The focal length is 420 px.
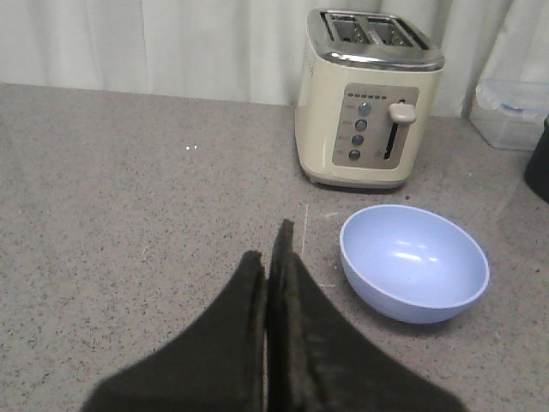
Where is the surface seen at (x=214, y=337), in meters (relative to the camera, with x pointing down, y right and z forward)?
(0.025, -0.010, 0.071)

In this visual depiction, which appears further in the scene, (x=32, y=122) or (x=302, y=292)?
(x=32, y=122)

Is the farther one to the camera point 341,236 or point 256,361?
point 341,236

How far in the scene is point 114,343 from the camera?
356 mm

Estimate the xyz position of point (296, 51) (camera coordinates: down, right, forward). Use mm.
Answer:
(-232, 36, 717)

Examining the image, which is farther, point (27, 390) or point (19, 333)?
point (19, 333)

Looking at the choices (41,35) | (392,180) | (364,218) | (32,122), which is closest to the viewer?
(364,218)

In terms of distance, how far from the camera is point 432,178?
23.61 inches

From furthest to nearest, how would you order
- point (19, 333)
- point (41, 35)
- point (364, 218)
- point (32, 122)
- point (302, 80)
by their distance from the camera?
point (41, 35) > point (32, 122) > point (302, 80) > point (364, 218) > point (19, 333)

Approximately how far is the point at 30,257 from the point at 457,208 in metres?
0.496

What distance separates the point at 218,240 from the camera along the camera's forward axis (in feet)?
1.525

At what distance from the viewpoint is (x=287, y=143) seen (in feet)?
2.146

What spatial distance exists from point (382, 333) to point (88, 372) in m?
0.247

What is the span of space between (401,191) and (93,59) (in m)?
0.546

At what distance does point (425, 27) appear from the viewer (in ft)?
2.208

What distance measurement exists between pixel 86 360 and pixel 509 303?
39.3 cm

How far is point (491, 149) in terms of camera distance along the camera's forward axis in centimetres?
68.4

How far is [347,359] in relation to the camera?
0.215 ft

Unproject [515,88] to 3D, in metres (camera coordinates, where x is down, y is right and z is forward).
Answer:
(-0.164, 0.394, 0.701)

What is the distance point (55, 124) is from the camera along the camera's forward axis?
648 millimetres

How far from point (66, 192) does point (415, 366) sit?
426mm

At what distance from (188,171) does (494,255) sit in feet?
1.270

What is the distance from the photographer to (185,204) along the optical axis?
0.512 metres
